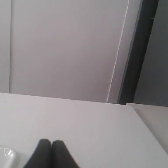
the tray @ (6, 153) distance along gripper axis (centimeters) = 29
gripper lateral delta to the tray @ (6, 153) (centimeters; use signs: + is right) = -9
